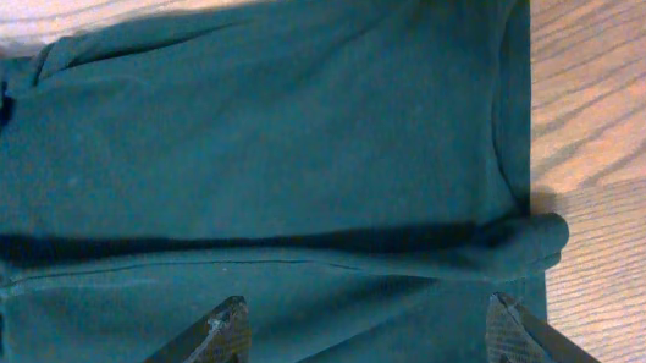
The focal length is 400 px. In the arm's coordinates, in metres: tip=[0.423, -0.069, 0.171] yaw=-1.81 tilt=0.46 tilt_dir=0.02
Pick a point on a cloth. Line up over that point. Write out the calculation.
Cloth: pixel (264, 152)
Going straight down, the gripper lands at: (399, 236)
Error right in the image ≈ -0.097 m
Error up in the image ≈ 0.059 m
Image right, in the arm's axes = (cos(yaw), sin(yaw)) = (cos(-1.81), sin(-1.81)) = (-0.237, -0.972)
Image up, in the arm's axes = (-sin(yaw), cos(yaw)) = (0.972, -0.237)
Move = error right × image right + error up × image up = -0.097 × (-0.237, -0.972) + 0.059 × (0.972, -0.237) = (0.080, 0.080) m
New position = tip + move = (0.423, -0.069) + (0.080, 0.080) = (0.503, 0.011) m
Distance to move = √(0.080² + 0.080²) = 0.113 m
Lined up before moving (within 0.02 m)? 0.113 ≥ 0.02, so no
